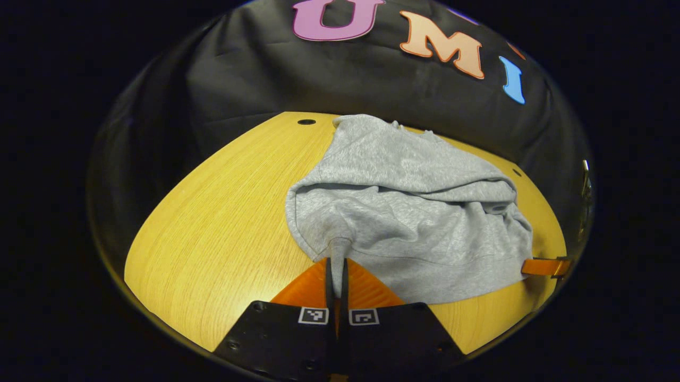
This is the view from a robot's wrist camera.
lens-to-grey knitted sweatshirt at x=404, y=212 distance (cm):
18
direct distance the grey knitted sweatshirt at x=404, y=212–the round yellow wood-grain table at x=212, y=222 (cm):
23
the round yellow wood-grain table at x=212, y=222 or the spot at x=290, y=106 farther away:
spot at x=290, y=106
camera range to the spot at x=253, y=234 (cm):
16
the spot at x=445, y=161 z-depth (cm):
26
